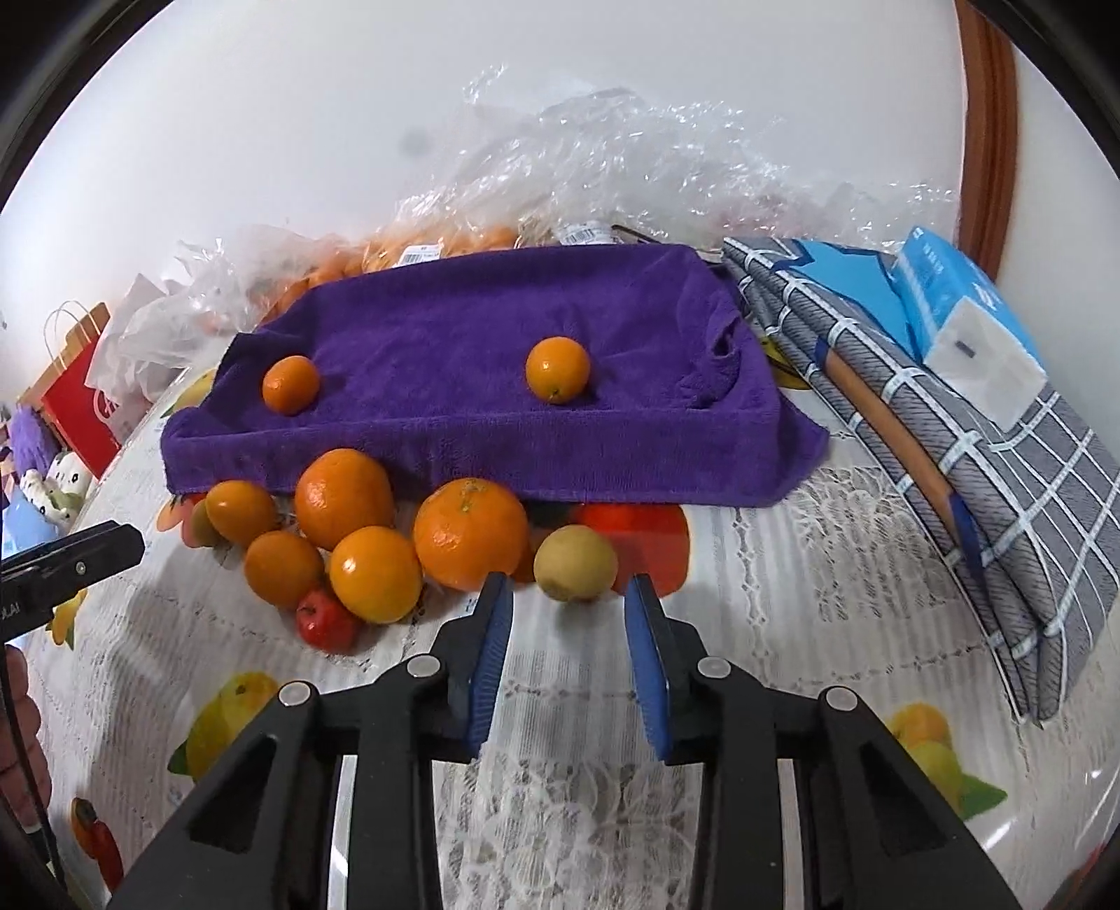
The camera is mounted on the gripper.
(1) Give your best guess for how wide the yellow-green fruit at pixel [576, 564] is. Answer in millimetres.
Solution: ~28 millimeters
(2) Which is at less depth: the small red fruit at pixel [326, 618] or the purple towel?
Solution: The small red fruit
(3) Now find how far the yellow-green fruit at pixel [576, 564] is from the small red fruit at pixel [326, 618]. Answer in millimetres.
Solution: ~91 millimeters
